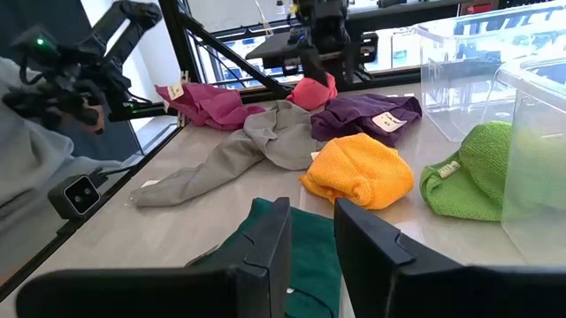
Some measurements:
What is the forward (approach-axis) distance from the jaw tips to the white tag @ (387, 123)? Tell me briefly.
34 cm.
As viewed from the wrist camera, by how much is the dark green towel @ (313, 301) above or below the gripper's line? Tell me briefly.
The dark green towel @ (313, 301) is 13 cm down.
Looking down from my wrist, is the dark green towel @ (313, 301) off to my left?
No.
Left of the end effector or right of it, where's the light green towel @ (462, 195)? Tell me briefly.
Right, that's it.
Does the white tag @ (387, 123) lie left or right of the jaws? Tell me briefly.
I'm going with right.
